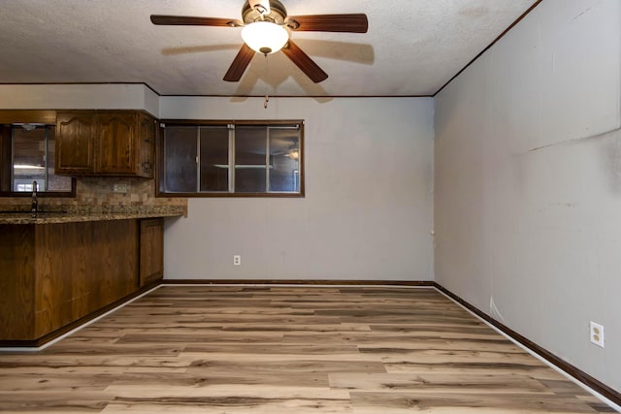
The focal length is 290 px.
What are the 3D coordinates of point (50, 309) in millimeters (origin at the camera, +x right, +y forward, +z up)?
(-1922, 2123, -762)

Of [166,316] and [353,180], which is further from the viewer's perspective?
[353,180]

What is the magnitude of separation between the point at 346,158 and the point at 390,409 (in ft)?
9.00

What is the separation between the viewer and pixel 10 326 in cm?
201

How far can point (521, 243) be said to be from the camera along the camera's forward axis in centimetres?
213

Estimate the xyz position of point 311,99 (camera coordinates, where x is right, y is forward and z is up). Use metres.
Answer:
(0.02, 3.65, 1.37)

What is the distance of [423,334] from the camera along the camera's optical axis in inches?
91.0

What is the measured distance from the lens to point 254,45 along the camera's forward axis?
5.55 ft

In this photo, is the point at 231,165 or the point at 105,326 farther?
the point at 231,165

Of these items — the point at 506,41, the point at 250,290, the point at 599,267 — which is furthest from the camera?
the point at 250,290

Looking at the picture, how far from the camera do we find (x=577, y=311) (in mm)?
1688

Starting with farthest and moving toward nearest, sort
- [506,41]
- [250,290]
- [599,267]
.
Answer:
[250,290]
[506,41]
[599,267]

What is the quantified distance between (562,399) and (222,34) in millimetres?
3353

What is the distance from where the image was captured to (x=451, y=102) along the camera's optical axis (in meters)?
3.18

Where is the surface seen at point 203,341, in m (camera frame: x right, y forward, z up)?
(-0.81, 2.17, -1.02)

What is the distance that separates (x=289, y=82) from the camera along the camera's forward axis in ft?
10.7

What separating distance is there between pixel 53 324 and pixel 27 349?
19 centimetres

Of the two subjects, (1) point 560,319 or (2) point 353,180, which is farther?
(2) point 353,180

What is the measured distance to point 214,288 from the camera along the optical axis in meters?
3.50

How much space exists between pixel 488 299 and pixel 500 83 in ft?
6.03

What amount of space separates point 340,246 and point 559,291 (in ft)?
7.18

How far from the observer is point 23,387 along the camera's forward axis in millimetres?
1632

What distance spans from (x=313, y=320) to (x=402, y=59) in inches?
102
